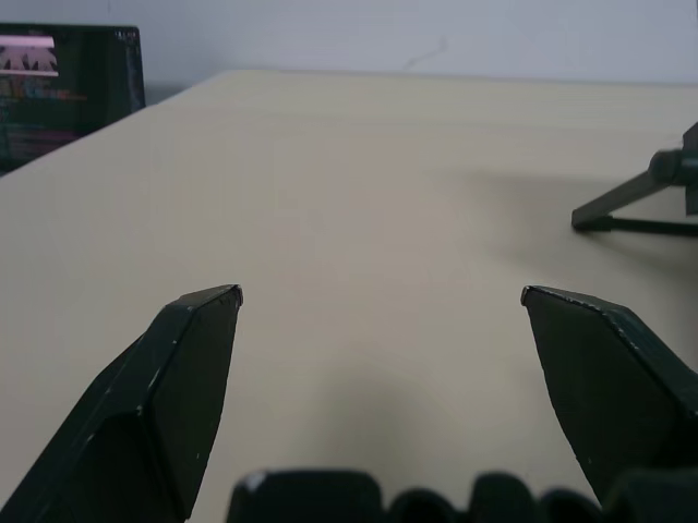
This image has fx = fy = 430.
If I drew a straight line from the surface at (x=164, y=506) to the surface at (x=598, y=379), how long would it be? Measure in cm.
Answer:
Close to 7.5 cm.
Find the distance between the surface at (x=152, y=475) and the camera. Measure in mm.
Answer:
Roughly 63 mm.
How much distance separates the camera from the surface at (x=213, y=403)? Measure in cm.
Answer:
Estimated at 8.2 cm.
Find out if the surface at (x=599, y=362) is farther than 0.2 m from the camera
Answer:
no
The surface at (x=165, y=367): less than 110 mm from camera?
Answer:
yes
